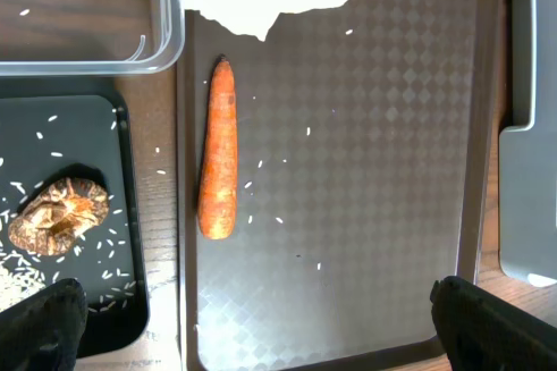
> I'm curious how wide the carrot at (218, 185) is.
about 1.0 inches
